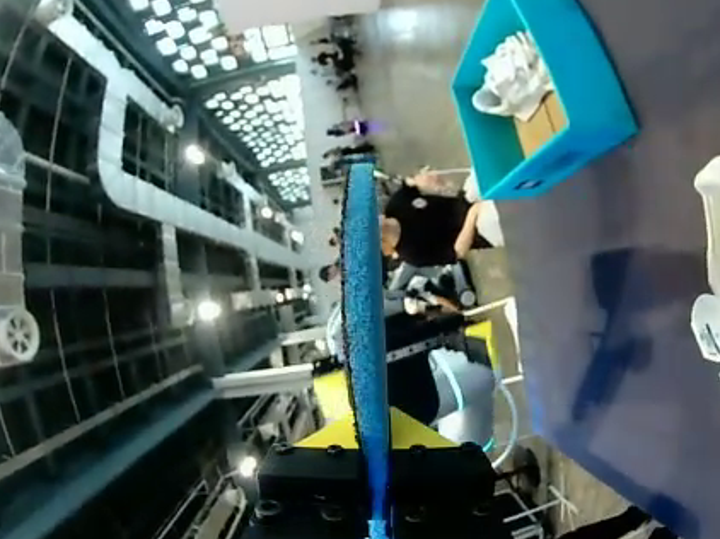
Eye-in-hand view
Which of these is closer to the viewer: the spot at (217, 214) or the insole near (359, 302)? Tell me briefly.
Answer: The insole near (359, 302), it seems.
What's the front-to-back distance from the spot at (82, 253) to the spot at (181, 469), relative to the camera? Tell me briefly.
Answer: Around 2.6 feet deeper.
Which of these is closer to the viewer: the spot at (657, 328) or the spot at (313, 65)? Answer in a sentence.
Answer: That would be the spot at (657, 328).
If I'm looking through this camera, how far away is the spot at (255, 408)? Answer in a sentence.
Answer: That's 23.1 feet.
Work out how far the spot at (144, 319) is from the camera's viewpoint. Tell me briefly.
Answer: Close to 17.8 feet.
